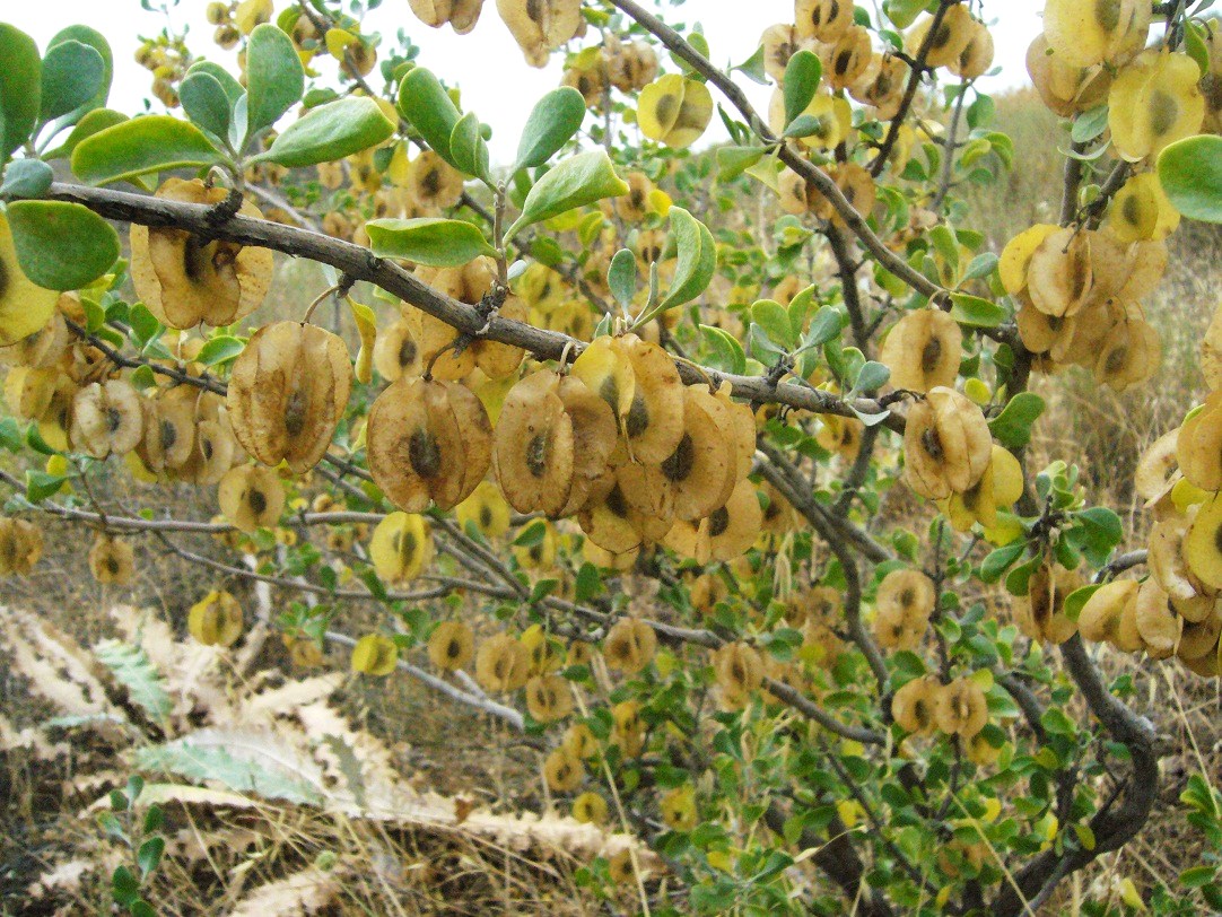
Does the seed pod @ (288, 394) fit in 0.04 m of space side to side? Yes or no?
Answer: Yes
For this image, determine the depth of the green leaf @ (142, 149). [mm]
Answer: Around 176 mm
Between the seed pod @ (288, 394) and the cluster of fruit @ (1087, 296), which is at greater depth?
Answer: The cluster of fruit
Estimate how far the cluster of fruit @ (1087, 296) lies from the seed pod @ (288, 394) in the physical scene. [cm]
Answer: Around 18.2 cm
